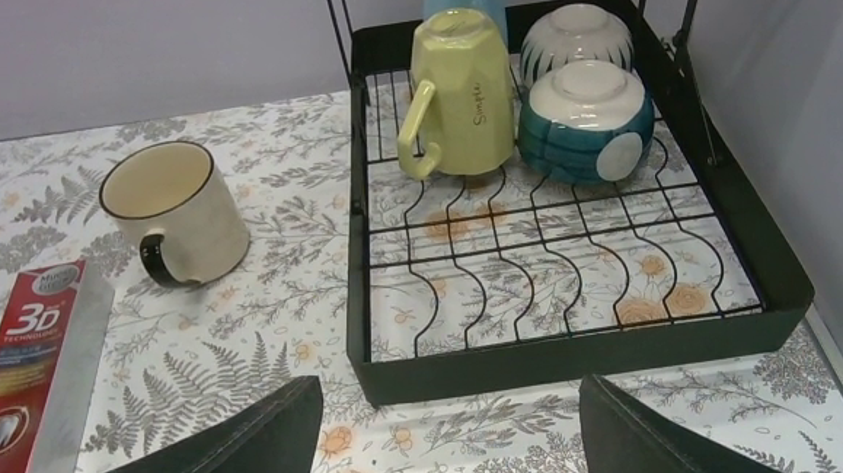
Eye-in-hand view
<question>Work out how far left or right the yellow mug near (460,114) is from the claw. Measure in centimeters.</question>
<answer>0.6cm to the right</answer>
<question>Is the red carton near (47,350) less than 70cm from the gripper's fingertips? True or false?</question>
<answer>True</answer>
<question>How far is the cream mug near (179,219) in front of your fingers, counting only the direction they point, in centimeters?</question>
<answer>24.3cm</answer>
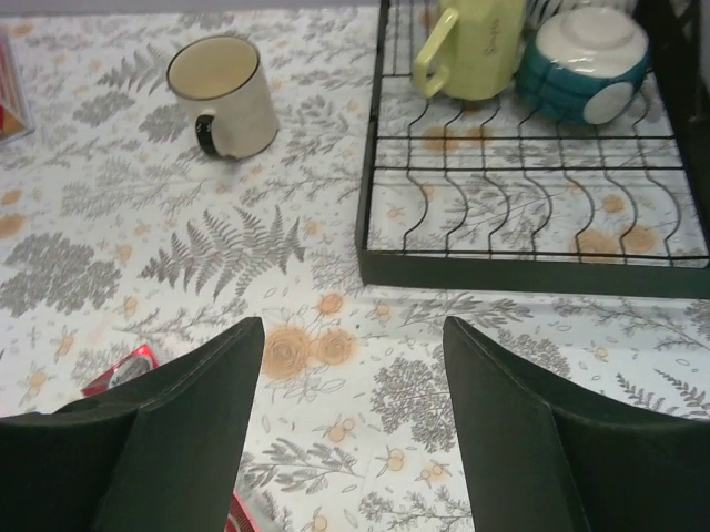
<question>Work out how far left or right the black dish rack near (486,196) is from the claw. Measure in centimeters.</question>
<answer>12.3cm to the right</answer>
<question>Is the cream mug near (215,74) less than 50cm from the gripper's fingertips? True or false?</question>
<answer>True</answer>
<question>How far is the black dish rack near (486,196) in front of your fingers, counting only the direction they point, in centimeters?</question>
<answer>23.4cm</answer>
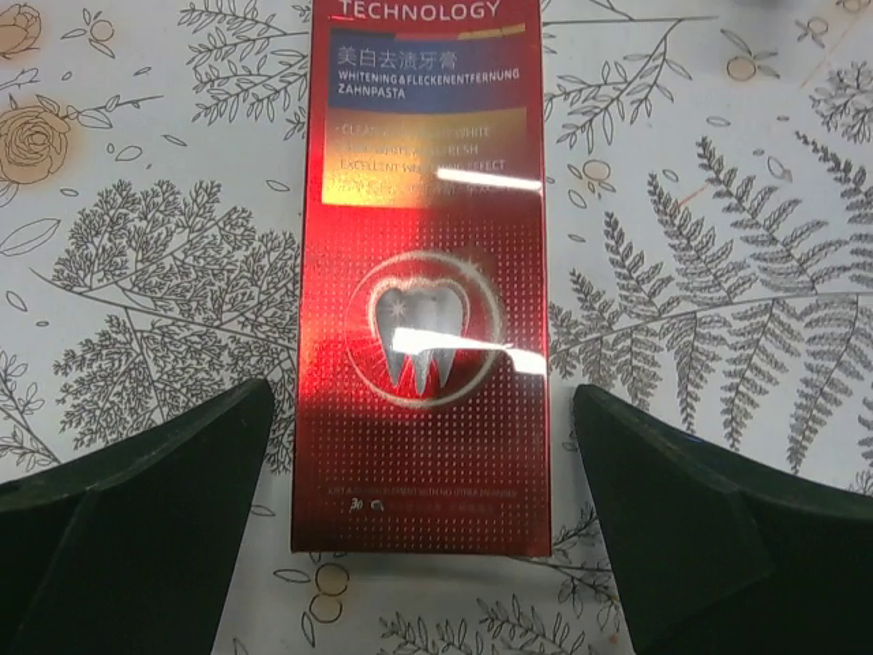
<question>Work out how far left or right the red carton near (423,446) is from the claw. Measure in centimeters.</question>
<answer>0.1cm to the right</answer>
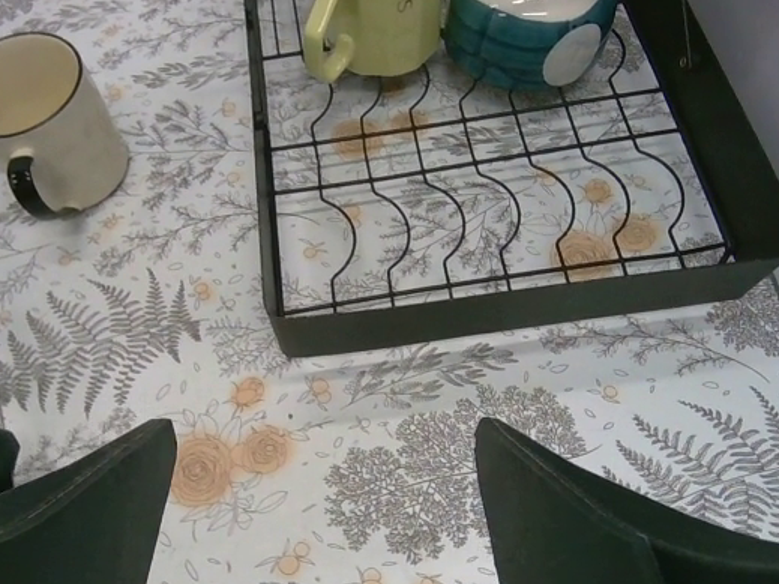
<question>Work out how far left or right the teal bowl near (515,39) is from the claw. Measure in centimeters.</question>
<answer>12.2cm to the right</answer>
